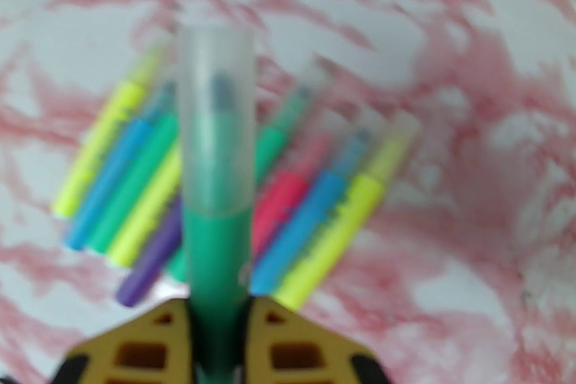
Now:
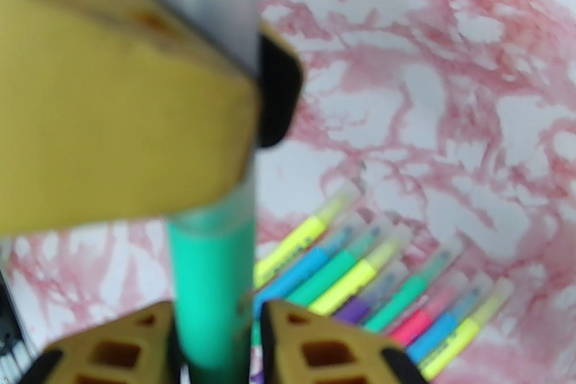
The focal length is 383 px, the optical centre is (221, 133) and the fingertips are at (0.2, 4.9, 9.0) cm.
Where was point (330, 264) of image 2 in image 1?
[156, 133]
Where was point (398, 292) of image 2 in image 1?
[250, 153]
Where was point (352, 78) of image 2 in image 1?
out of view
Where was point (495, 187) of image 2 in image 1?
out of view
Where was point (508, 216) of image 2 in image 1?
[389, 30]
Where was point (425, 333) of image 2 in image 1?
[303, 202]
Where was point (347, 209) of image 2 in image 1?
[163, 62]
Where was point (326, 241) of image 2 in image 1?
[146, 107]
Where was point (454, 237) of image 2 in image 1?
[314, 66]
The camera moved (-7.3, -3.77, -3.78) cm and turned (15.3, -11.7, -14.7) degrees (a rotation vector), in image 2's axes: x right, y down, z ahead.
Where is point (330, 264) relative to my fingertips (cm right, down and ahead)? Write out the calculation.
In image 1: (156, 133)
Lens distortion: too large to triangulate
Depth by eye: about 23.5 cm
Right of the camera: about 7.3 cm
Down from the camera: about 8.7 cm
From the fingertips = (right, down, depth) - fingertips = (7.3, 8.7, 23.5) - (0.2, 4.9, 9.0) = (7.1, 3.8, 14.5) cm
Would closing now pinch that exact spot? no
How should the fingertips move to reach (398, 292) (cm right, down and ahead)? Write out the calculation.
In image 1: (250, 153)
Lens distortion: too large to triangulate
Depth by eye: about 20.8 cm
Right of the camera: about 11.4 cm
Down from the camera: about 10.2 cm
From the fingertips = (right, down, depth) - fingertips = (11.4, 10.2, 20.8) - (0.2, 4.9, 9.0) = (11.2, 5.3, 11.8) cm
Would closing now pinch that exact spot? no
